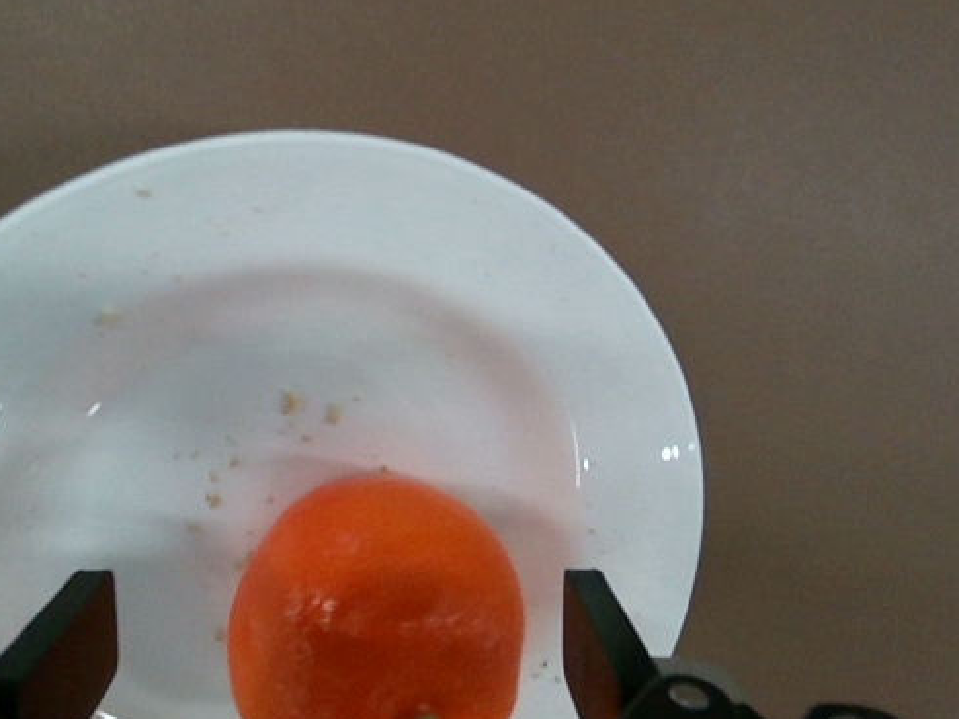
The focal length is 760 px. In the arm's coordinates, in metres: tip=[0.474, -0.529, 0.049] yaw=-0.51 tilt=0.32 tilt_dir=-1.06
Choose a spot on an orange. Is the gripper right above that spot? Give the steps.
Orange: at (377, 614)
Where the gripper would land: (337, 573)
Gap right in the picture ~ 0.007 m
Gap up in the picture ~ -0.006 m
Picture right, in the arm's axes = (cos(yaw), sin(yaw)) = (cos(-0.51), sin(-0.51)) = (0.873, -0.488)
Picture up, in the arm's axes = (-sin(yaw), cos(yaw)) = (0.488, 0.873)
Move = gap right * picture right + gap up * picture up = 0.007 * (0.873, -0.488) + (-0.006) * (0.488, 0.873) = (0.003, -0.009) m
New position = tip + move = (0.474, -0.529) + (0.003, -0.009) = (0.477, -0.538) m
Distance to move = sqrt(0.003**2 + (-0.009)**2) = 0.009 m
Lined up (within 0.02 m)? 0.009 < 0.02, so yes
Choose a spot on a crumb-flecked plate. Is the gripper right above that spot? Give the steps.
Crumb-flecked plate: at (149, 352)
Where the gripper would land: (337, 573)
Gap right in the picture ~ -0.037 m
Gap up in the picture ~ 0.044 m
Picture right, in the arm's axes = (cos(yaw), sin(yaw)) = (cos(-0.51), sin(-0.51)) = (0.873, -0.488)
Picture up, in the arm's axes = (-sin(yaw), cos(yaw)) = (0.488, 0.873)
Move = gap right * picture right + gap up * picture up = -0.037 * (0.873, -0.488) + 0.044 * (0.488, 0.873) = (-0.011, 0.056) m
New position = tip + move = (0.474, -0.529) + (-0.011, 0.056) = (0.463, -0.473) m
Distance to move = sqrt((-0.011)**2 + 0.056**2) = 0.057 m
Lined up (within 0.02 m)? 0.057 >= 0.02, so no
